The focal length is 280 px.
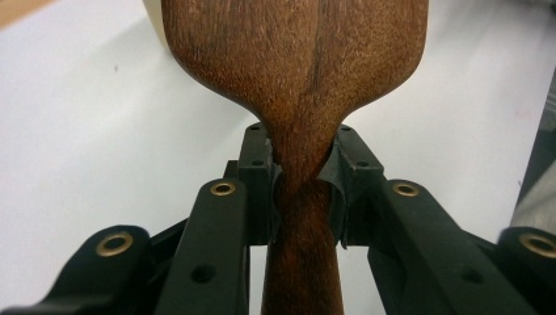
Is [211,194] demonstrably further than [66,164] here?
No

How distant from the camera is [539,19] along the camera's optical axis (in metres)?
0.33

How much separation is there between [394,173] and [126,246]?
20.4 cm

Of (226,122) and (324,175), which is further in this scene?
(226,122)

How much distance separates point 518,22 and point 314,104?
1.222ft

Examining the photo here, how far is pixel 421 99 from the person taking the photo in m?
0.26

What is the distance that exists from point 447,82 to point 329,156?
0.797 ft

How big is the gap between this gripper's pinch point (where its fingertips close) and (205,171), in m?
0.13

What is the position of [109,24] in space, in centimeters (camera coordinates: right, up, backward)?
(-18.6, 14.8, -31.4)

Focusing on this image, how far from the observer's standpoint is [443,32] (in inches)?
12.29

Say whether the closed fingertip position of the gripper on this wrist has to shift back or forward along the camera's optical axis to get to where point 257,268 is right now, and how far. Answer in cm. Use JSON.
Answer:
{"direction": "forward", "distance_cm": 7.5}

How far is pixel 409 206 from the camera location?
0.223 ft

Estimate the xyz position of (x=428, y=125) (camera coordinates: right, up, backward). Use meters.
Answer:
(0.132, 0.028, -0.246)

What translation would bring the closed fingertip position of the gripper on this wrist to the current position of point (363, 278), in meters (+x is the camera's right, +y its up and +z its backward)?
(0.046, -0.072, -0.070)

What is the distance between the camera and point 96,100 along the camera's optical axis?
0.848 feet

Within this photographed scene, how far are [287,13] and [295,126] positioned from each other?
0.04m

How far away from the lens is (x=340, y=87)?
95 mm

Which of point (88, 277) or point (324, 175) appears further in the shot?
point (324, 175)

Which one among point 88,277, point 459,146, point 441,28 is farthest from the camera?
point 441,28

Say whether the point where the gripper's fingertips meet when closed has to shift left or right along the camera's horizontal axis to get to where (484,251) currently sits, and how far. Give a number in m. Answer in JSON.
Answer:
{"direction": "right", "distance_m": 0.038}

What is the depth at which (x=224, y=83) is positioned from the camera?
0.10 meters

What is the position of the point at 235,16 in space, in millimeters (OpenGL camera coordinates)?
(-13, 46, -92)

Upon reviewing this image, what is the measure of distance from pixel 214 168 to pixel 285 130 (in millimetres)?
141

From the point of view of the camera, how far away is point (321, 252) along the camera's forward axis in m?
0.09

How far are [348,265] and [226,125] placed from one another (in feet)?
0.48

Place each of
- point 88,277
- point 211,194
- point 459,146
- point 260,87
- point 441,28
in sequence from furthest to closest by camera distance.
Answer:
point 441,28
point 459,146
point 260,87
point 211,194
point 88,277

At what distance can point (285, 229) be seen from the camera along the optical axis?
90 millimetres
